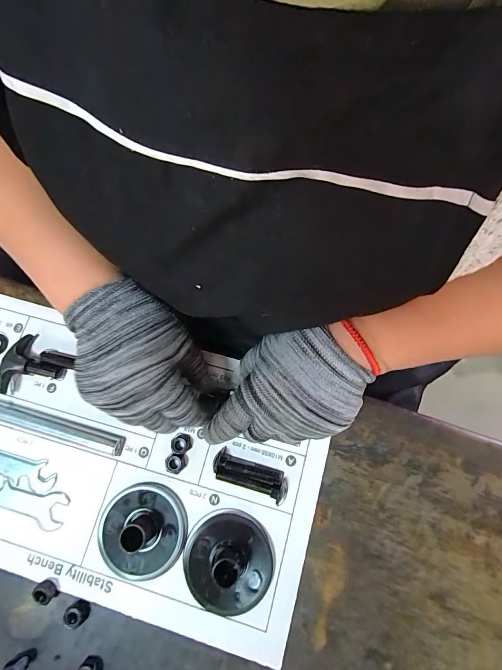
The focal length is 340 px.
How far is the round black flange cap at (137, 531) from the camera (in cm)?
28.4
